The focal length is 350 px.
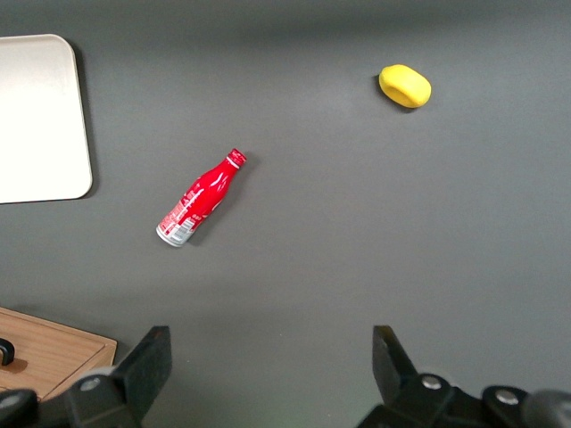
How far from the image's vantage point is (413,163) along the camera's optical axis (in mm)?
578

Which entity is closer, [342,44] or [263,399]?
[342,44]

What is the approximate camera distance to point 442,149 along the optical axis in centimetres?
57.5

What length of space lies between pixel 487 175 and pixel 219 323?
1.746 ft

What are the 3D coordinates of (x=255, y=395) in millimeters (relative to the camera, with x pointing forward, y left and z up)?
(634, 63, -336)

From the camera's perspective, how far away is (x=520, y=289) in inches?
23.81

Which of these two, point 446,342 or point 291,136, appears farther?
point 446,342

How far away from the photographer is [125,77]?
1.857 ft

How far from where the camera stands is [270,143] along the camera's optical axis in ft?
1.891

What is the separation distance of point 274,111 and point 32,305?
0.554m

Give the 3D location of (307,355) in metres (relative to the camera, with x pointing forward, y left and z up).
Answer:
(0.623, -0.032, -0.256)

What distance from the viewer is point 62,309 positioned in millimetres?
615

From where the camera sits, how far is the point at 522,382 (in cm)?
62.7

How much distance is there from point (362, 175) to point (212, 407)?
0.508 m

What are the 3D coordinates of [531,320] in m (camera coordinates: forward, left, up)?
(0.612, -0.435, -0.191)

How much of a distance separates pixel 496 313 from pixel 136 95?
731 mm

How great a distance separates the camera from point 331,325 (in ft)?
2.020

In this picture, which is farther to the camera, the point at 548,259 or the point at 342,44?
the point at 548,259

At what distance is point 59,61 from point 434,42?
0.618m

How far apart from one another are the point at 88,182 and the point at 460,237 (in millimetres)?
649

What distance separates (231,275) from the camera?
0.606m
